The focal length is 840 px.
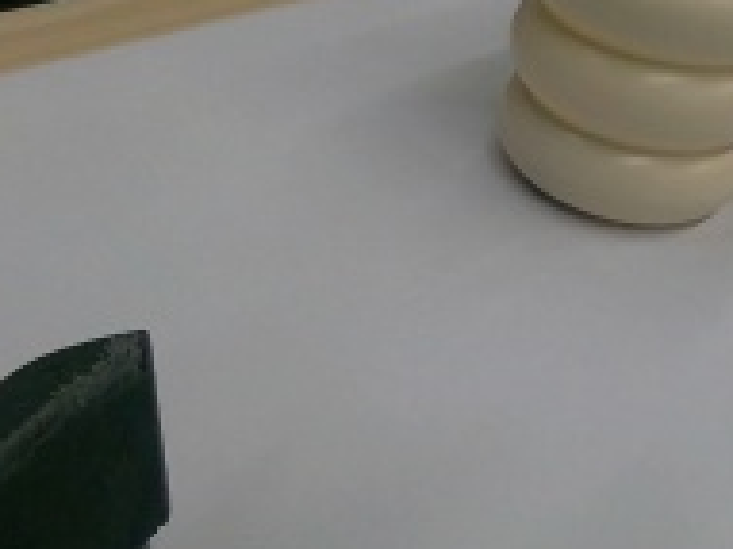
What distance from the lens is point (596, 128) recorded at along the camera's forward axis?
28.0 cm

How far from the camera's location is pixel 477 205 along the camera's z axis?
1.022 feet

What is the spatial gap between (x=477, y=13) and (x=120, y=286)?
0.256 meters

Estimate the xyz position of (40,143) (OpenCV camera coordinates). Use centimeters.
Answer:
(-11.6, -4.7, 32.5)

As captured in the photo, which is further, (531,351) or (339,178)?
(339,178)

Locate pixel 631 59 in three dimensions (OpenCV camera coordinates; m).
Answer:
(0.086, -0.070, 0.263)

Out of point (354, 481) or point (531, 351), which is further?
point (531, 351)

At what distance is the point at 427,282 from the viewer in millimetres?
278

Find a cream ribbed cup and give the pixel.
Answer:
[662,51]

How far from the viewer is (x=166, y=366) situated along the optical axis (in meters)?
0.246

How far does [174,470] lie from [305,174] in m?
0.135

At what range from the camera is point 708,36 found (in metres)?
0.250

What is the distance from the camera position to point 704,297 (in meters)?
0.279

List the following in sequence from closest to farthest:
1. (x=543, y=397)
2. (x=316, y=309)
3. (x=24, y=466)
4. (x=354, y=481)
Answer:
1. (x=24, y=466)
2. (x=354, y=481)
3. (x=543, y=397)
4. (x=316, y=309)

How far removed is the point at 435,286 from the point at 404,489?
0.081 m

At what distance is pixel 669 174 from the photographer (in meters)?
0.285

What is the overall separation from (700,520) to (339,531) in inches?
3.78

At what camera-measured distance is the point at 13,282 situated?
0.884 feet
